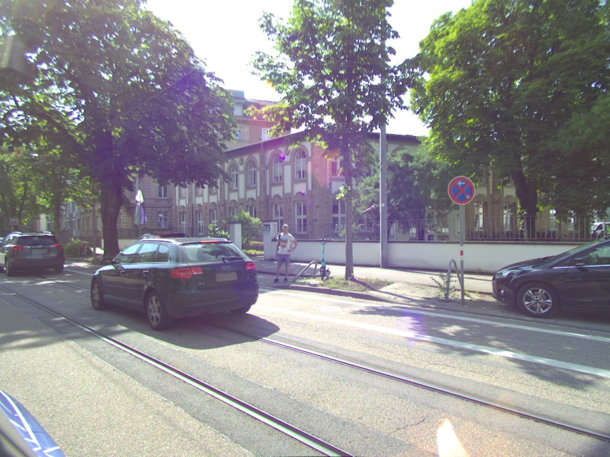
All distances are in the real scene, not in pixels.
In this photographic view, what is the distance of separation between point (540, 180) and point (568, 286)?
54.1 feet

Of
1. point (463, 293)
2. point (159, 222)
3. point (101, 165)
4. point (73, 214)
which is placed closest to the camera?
point (463, 293)

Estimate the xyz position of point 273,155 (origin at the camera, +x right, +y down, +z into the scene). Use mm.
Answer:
(-2285, -5237, 28253)

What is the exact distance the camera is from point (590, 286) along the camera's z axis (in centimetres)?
600

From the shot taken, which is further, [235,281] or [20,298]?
[20,298]

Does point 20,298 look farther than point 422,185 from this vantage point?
No

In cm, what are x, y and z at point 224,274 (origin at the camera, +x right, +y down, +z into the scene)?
(-119, 67, 577)

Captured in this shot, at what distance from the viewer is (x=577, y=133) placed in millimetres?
14923

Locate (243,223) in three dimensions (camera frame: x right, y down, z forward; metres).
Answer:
(-3.49, -0.29, 21.91)

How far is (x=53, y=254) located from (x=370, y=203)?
526 inches

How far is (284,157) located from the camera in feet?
89.7

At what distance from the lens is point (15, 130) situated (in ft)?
83.2

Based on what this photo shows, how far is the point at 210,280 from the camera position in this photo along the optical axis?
18.4ft

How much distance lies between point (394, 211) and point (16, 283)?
48.6ft

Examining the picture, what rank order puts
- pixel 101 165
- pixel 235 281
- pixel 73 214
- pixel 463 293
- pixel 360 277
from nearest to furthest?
pixel 235 281, pixel 463 293, pixel 360 277, pixel 101 165, pixel 73 214

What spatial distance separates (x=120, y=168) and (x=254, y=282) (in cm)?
2190

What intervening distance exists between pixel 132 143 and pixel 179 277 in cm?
1728

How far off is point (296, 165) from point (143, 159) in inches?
395

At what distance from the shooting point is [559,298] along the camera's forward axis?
6293 mm

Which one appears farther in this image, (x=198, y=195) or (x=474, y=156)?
(x=198, y=195)

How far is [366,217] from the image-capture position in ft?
59.9

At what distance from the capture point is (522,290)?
6712 mm

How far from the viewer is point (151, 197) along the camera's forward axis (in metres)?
47.2
